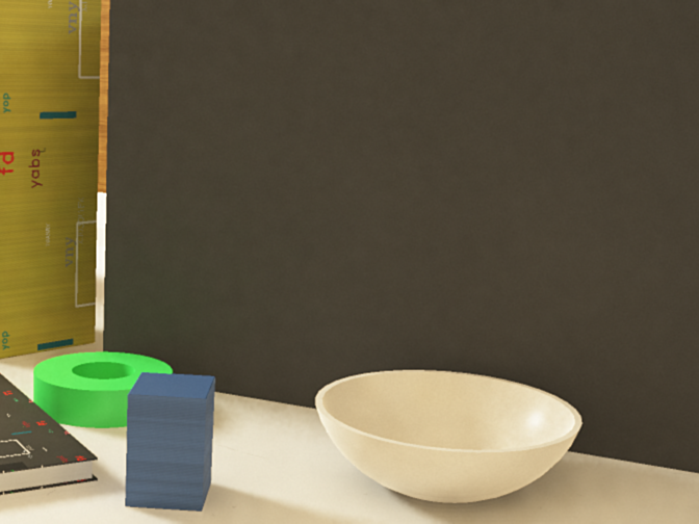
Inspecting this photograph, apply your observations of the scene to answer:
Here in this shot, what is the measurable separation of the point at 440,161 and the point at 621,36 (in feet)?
0.338

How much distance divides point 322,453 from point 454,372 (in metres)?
0.077

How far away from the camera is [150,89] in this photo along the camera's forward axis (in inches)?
26.34

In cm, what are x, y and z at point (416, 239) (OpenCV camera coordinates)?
(3.3, -1.1, 63.3)

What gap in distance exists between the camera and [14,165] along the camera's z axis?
706mm

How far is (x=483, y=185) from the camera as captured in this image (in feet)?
2.024

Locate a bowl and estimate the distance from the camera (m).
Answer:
(449, 424), 0.613 m

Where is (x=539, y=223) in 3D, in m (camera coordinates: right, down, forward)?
(0.090, -0.019, 0.611)

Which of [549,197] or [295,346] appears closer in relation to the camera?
[549,197]

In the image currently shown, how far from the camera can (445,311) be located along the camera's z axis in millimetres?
634

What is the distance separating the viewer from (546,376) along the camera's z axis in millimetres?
622

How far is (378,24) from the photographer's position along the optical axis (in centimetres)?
62.2

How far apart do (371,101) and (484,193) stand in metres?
0.072

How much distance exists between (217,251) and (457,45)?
0.546 feet

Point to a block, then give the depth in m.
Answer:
(170,441), 0.516 m

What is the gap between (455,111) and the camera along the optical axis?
0.616m

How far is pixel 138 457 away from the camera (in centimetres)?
51.8
